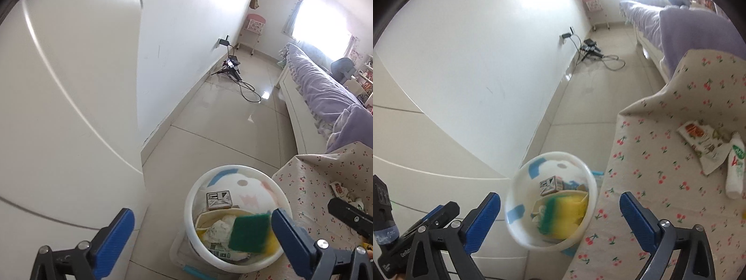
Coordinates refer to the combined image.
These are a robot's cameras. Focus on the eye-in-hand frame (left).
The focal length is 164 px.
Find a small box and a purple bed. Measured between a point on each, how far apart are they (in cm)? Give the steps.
Small box: at (219, 200), depth ≈ 32.0 cm
Purple bed: at (324, 87), depth ≈ 58.6 cm
Difference in the image plane ≈ 73.7 cm
Depth difference = 58.6 - 32.0 = 26.6 cm
Straight-line distance = sqrt(difference in the image plane^2 + depth difference^2) = sqrt(73.7^2 + 26.6^2) = 78.4 cm
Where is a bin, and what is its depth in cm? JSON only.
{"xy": [237, 218], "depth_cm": 26.2}
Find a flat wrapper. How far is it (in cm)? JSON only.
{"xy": [230, 254], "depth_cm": 28.2}
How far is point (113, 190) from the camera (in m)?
0.211
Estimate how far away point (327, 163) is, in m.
0.312
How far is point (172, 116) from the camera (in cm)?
74.8
